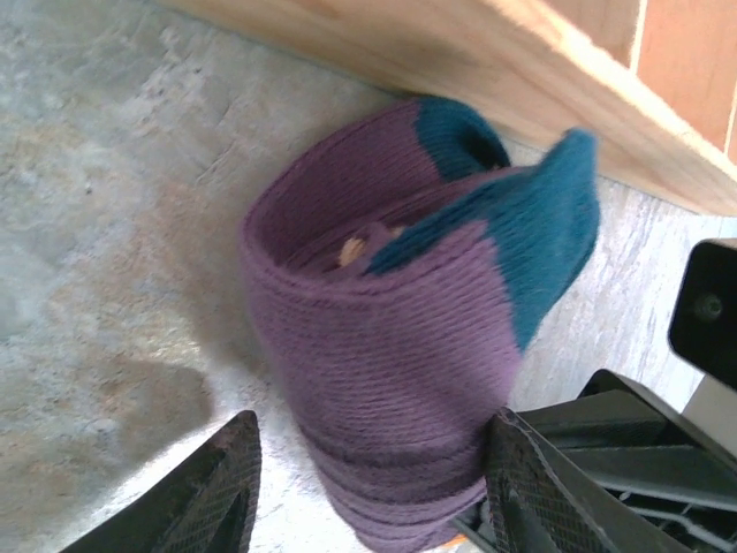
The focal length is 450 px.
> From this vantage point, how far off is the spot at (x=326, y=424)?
92 millimetres.
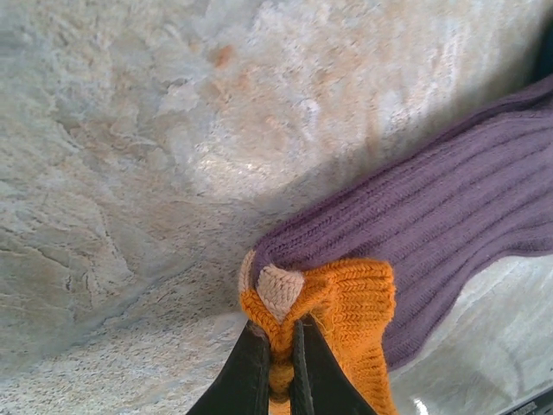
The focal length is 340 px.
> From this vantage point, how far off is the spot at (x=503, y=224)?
153 millimetres.
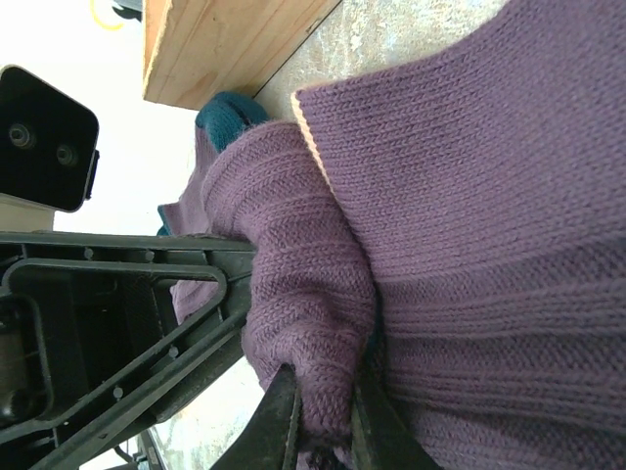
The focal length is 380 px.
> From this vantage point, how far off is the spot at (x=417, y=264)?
91 millimetres.
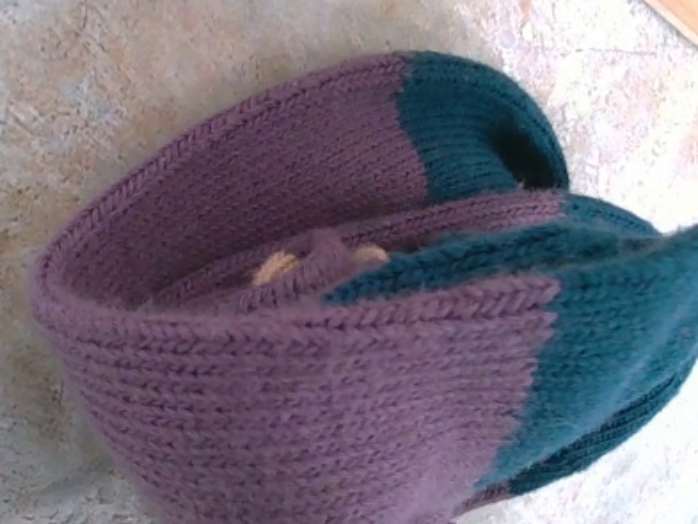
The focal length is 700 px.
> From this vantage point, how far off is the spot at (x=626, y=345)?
85 millimetres.
